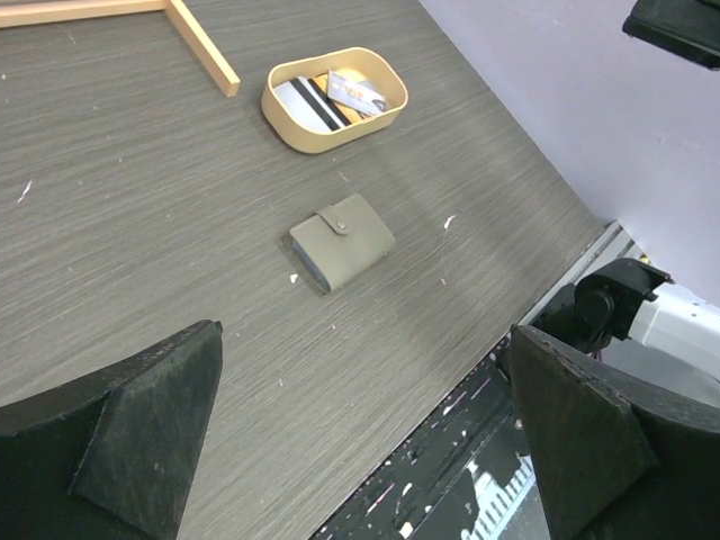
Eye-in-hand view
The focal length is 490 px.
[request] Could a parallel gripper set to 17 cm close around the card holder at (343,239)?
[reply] yes
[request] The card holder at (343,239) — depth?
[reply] 50.4 cm
